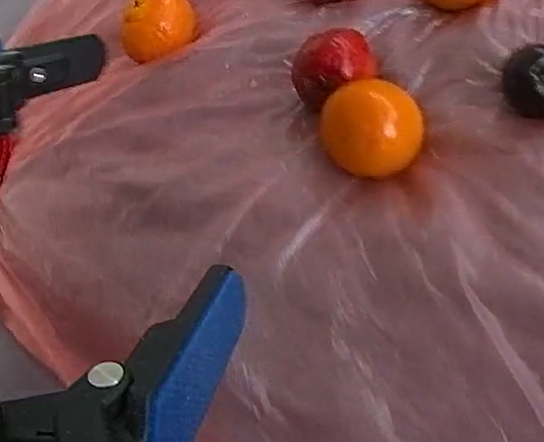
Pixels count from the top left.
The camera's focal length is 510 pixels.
Prompt: the depth at the dark plum at (536, 81) in centimeters?
Response: 15.6 cm

Prompt: Where along the depth axis is the red fruit at (334, 64), counting from the camera in centimeters?
Response: 19.3 cm

Prompt: depth of the point at (363, 84) relative to the point at (139, 353), how much more
Give it in centimeters.
Response: 8.8 cm

Prompt: Depth of the point at (151, 242) from the viewer in centimeters?
Response: 20.8 cm

Prompt: Depth reading at the point at (317, 90) in centimeters?
Response: 19.9 cm

Prompt: The point at (342, 12) is how far from the camera in centimeters?
Response: 23.0 cm

Prompt: What distance separates the point at (438, 260) from the camera in centimeters?
Response: 15.5 cm

Prompt: What is the distance between the camera and the point at (303, 109) in centimeters?
Response: 20.7 cm

